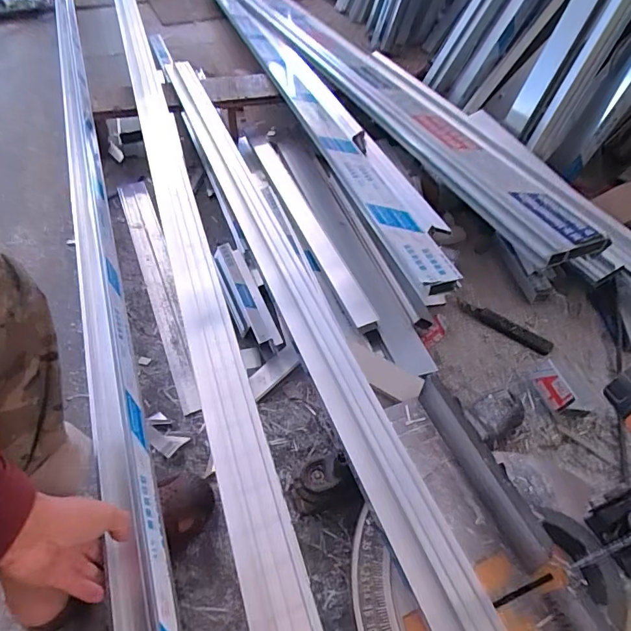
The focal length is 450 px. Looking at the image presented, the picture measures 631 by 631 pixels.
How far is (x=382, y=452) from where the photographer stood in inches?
22.60

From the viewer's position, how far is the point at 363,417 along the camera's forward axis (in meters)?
0.603

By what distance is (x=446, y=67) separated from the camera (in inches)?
49.20

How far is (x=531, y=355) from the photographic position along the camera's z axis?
2.685ft

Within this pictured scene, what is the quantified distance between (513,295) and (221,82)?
0.864 m

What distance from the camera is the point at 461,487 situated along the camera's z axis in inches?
21.30

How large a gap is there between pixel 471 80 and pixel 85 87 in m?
1.112

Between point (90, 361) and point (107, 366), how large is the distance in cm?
3.8

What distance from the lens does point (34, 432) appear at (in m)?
0.458

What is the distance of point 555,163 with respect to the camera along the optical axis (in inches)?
41.79

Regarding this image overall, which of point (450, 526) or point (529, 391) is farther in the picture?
point (529, 391)

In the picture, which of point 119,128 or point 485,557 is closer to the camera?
point 485,557

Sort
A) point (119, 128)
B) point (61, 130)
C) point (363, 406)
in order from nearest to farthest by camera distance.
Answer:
point (363, 406), point (119, 128), point (61, 130)

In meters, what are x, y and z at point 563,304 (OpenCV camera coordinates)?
(0.480, -0.022, 0.881)

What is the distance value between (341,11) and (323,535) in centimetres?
163.1

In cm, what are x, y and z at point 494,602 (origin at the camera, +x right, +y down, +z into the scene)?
(18.4, 29.5, 46.7)

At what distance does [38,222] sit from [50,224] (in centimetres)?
3.3

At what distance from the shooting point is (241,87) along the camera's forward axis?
1.126 meters

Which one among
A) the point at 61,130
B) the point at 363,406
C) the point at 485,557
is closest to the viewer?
the point at 485,557

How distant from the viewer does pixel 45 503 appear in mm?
402

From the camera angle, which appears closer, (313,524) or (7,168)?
(313,524)

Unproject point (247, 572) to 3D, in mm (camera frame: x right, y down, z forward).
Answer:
(-76, 289, 512)

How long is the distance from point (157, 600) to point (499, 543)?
362 mm
